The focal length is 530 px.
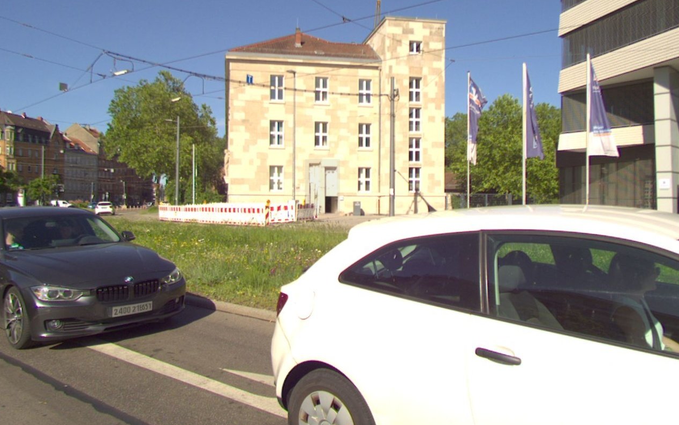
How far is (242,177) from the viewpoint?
135ft

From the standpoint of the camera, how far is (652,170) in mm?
32358

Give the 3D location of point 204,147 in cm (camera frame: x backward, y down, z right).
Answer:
(-7292, -870, -1870)

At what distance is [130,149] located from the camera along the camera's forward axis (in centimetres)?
5913

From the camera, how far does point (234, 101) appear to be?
41.1 m

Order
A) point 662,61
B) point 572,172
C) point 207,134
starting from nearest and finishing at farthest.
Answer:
point 662,61 < point 572,172 < point 207,134

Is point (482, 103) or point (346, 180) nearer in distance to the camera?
point (482, 103)

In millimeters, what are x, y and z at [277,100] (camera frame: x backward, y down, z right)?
(-41974, -8659, -4967)

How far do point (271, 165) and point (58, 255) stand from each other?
120ft

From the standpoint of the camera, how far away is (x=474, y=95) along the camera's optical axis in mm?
24850

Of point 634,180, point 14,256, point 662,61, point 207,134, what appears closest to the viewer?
point 14,256

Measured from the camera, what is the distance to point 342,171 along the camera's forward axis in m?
43.0

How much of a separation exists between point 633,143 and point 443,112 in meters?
14.7

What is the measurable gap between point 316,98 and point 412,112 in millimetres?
7930

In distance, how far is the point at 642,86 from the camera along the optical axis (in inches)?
1247

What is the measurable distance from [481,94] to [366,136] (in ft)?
64.0

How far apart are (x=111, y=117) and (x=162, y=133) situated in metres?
6.11

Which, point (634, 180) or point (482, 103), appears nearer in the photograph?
point (482, 103)

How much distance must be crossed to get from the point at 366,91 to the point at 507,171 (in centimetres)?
3073

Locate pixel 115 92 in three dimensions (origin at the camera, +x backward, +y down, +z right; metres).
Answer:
(-65.41, -14.57, -28.06)

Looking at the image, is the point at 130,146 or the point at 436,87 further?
the point at 130,146

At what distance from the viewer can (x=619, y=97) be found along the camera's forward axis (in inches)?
1286

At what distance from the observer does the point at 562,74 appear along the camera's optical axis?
3522 centimetres
